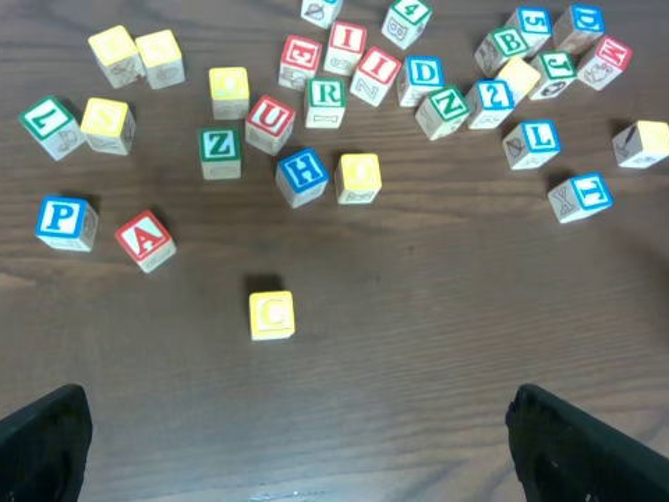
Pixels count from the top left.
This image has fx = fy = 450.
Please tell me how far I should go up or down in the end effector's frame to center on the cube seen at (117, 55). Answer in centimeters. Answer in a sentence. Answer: You'd move 5.5 centimeters up.
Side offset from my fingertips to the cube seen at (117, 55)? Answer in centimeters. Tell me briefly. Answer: About 14.2 centimeters left.
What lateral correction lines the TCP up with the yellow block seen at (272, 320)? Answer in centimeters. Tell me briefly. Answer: 1.6 centimeters left, approximately.
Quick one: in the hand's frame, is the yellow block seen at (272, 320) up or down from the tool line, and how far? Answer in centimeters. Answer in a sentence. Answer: The gripper should go 10.7 centimeters down.
